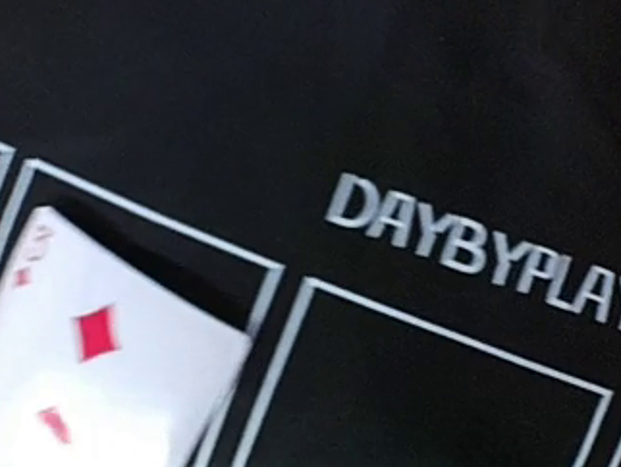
quick q: the surface at column 137, row 396 under 30 cm from the cam? (Y/N)
Y.

What's the distance from my viewpoint to the surface at column 508, row 43, in centimetres? Roughly is fine. Number only.
14

30 cm: is the surface at column 579, row 93 farther than that from the camera? (Y/N)
N.

